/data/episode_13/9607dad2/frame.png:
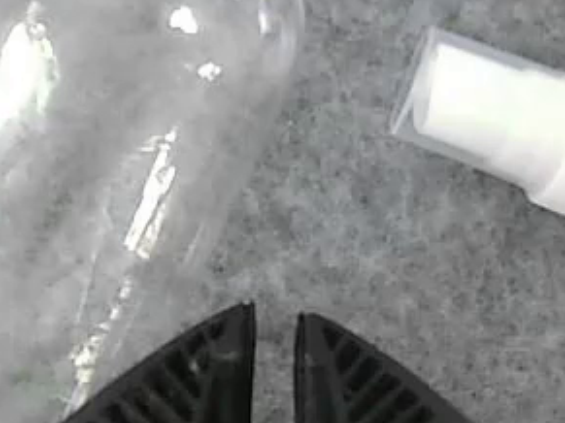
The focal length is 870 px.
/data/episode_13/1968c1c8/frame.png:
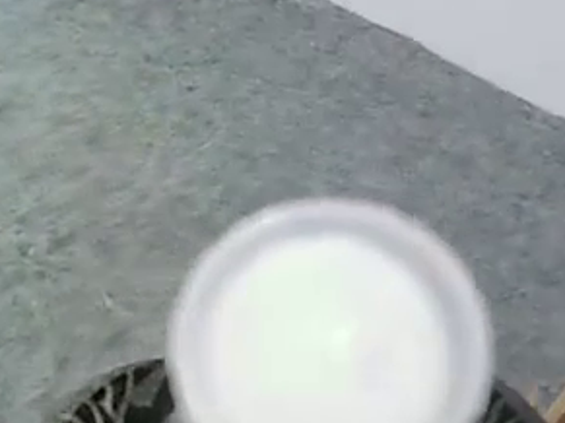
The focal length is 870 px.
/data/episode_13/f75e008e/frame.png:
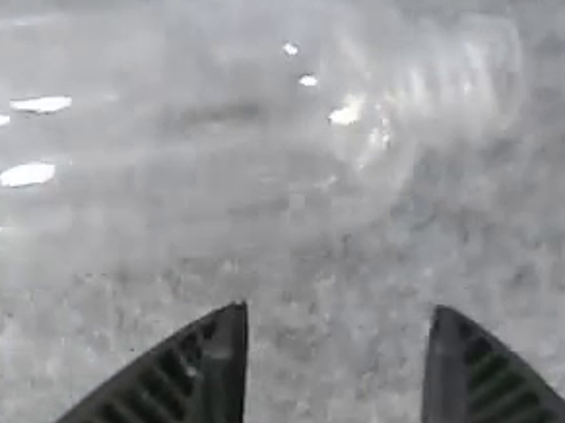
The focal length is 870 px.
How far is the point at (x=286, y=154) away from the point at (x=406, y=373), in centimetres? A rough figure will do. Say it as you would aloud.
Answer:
Four centimetres.
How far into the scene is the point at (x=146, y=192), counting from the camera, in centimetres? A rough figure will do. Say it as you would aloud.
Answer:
Fifteen centimetres.
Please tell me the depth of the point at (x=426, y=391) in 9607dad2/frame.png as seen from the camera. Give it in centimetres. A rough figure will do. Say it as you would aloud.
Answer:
Eleven centimetres.
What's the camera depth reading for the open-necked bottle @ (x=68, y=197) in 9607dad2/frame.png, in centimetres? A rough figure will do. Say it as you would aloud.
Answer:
Fourteen centimetres.
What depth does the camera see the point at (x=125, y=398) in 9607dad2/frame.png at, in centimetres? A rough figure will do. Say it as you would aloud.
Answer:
Eleven centimetres.
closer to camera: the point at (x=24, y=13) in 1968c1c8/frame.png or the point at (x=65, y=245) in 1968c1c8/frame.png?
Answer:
The point at (x=65, y=245) in 1968c1c8/frame.png.
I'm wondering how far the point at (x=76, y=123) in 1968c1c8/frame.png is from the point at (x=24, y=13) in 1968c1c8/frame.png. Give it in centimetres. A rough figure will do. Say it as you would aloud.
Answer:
Ten centimetres.
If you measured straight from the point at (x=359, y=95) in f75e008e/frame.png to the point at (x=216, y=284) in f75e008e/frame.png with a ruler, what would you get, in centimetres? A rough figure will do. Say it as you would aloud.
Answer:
Four centimetres.
